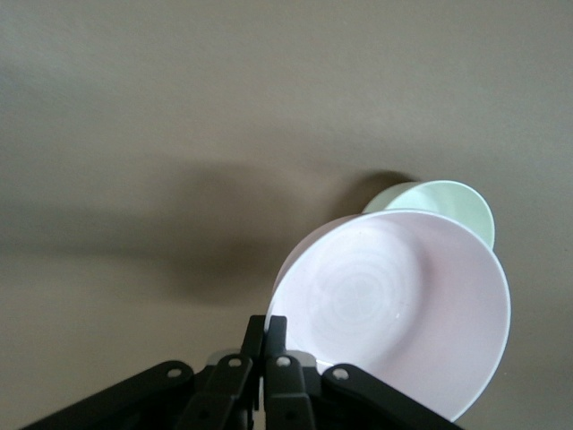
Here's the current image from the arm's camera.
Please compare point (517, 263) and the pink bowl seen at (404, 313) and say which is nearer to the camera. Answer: The pink bowl seen at (404, 313)
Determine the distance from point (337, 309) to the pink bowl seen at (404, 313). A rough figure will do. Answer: 41 mm
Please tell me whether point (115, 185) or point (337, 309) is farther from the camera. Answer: Point (115, 185)
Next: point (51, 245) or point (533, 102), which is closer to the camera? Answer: Point (51, 245)
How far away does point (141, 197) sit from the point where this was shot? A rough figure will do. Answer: 250 mm
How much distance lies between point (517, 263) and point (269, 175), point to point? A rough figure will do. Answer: 272 mm
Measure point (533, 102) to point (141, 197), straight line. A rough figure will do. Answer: 337 mm
